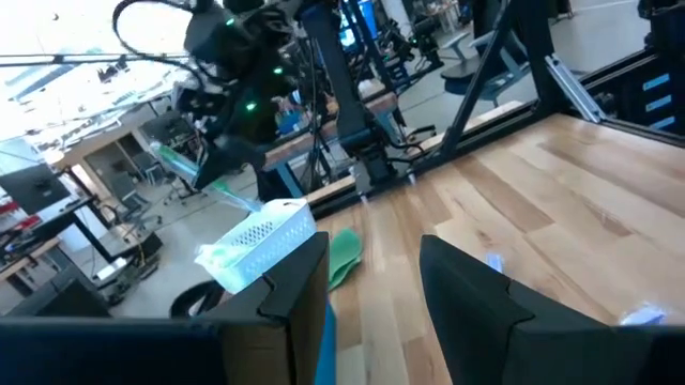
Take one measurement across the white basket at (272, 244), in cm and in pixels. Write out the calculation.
True size: about 19.4 cm
Opposite edges: (212, 275), (308, 208)
Size in the image = sqrt((308 - 212)^2 + (275 - 208)^2) = 117 px
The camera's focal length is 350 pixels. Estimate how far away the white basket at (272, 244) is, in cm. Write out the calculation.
Distance from the camera = focal length * true size / size in the image = 350 * 19.4 / 117 = 58.0 cm
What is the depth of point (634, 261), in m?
0.324
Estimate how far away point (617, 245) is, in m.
0.348
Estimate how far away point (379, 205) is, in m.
0.682
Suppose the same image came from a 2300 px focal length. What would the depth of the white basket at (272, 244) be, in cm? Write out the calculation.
Distance from the camera = focal length * true size / size in the image = 2300 * 19.4 / 117 = 381.4 cm
